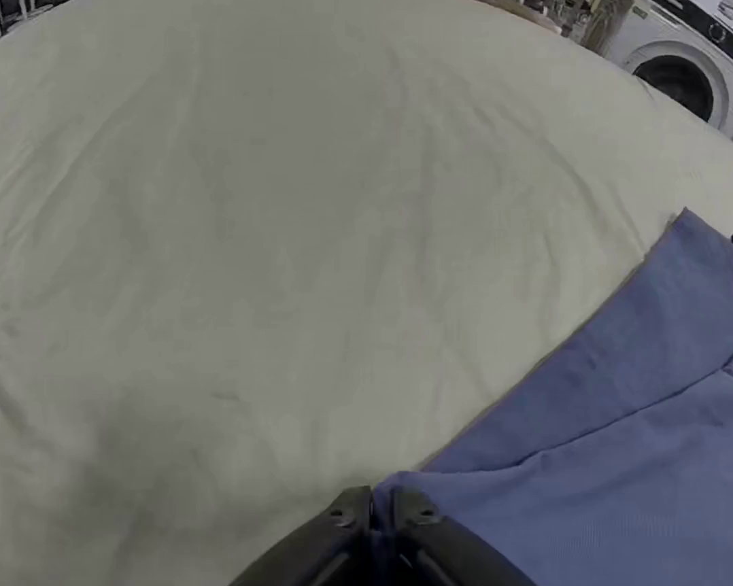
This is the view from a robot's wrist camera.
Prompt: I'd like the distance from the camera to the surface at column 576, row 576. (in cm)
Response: 11.0 centimeters

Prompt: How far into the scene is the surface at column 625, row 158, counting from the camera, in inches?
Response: 13.1 inches

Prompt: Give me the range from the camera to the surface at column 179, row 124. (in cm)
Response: 22.6 centimeters

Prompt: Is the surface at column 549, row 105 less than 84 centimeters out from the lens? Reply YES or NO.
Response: YES

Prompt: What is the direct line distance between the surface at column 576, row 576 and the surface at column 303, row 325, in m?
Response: 0.158 meters

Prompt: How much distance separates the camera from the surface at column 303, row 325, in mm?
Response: 168 millimeters

